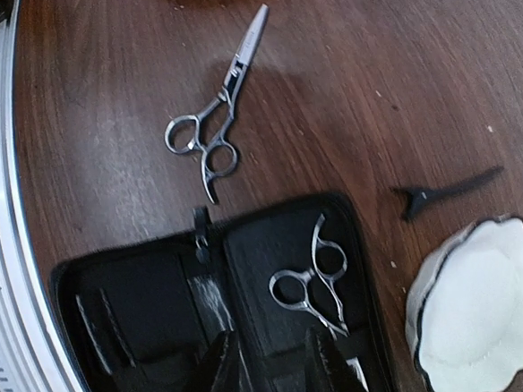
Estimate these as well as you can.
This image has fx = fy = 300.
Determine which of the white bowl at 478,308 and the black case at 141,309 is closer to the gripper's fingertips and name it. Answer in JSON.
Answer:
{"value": "black case"}
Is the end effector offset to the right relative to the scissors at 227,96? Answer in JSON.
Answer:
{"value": true}
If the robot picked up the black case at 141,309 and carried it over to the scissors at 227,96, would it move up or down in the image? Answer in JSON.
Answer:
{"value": "up"}
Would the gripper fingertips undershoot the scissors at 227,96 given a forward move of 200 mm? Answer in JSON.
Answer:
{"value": false}
